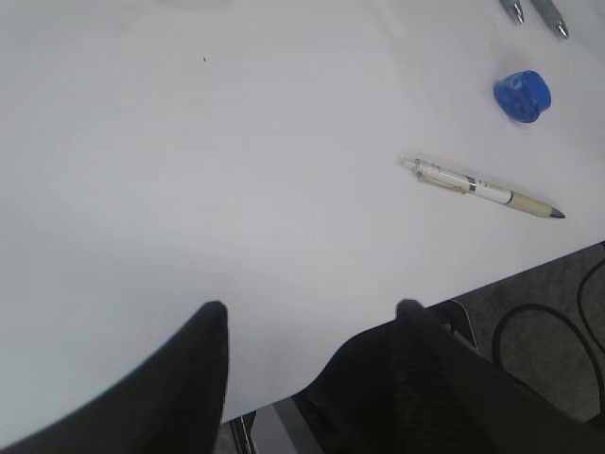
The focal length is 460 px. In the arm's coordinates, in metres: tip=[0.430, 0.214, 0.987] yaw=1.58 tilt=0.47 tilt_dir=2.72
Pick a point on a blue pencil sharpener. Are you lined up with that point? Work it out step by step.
Blue pencil sharpener: at (523, 96)
Where the gripper would land: (244, 273)
Gap right in the image ≈ 0.214 m
Gap up in the image ≈ 0.138 m
Image right, in the arm's axes = (cos(yaw), sin(yaw)) = (cos(1.58), sin(1.58)) = (-0.009, 1.000)
Image up, in the arm's axes = (-sin(yaw), cos(yaw)) = (-1.000, -0.009)
Move = gap right · image right + gap up · image up = 0.214 · (-0.009, 1.000) + 0.138 · (-1.000, -0.009) = (-0.140, 0.213) m
Target = tip + move = (0.430, 0.214) + (-0.140, 0.213) = (0.290, 0.427) m
Length of the move = √((-0.140)² + 0.213²) = 0.255 m
Lined up (within 0.02 m)? 0.255 ≥ 0.02, so no
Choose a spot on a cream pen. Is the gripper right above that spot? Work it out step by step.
Cream pen: at (483, 187)
Where the gripper would land: (244, 273)
Gap right in the image ≈ 0.189 m
Gap up in the image ≈ 0.066 m
Image right, in the arm's axes = (cos(yaw), sin(yaw)) = (cos(1.58), sin(1.58)) = (-0.009, 1.000)
Image up, in the arm's axes = (-sin(yaw), cos(yaw)) = (-1.000, -0.009)
Move = gap right · image right + gap up · image up = 0.189 · (-0.009, 1.000) + 0.066 · (-1.000, -0.009) = (-0.068, 0.188) m
Target = tip + move = (0.430, 0.214) + (-0.068, 0.188) = (0.362, 0.402) m
Length of the move = √((-0.068)² + 0.188²) = 0.200 m
Lined up (within 0.02 m)? 0.200 ≥ 0.02, so no
